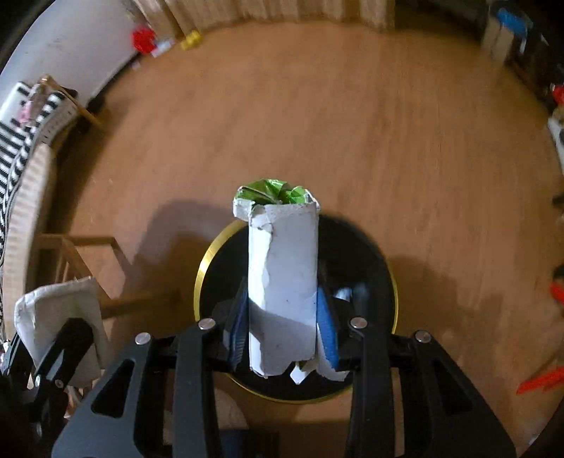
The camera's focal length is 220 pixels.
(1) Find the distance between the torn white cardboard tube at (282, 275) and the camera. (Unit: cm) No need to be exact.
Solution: ~10 centimetres
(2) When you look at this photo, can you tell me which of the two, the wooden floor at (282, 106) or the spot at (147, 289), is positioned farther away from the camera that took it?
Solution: The wooden floor at (282, 106)
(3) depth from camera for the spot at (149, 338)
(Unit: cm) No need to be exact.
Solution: ~7 centimetres
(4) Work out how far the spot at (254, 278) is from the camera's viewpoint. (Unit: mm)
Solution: ~104 millimetres
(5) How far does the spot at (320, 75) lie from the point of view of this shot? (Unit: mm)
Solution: ~638 millimetres
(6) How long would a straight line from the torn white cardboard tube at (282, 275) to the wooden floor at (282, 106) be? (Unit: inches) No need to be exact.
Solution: ~26 inches
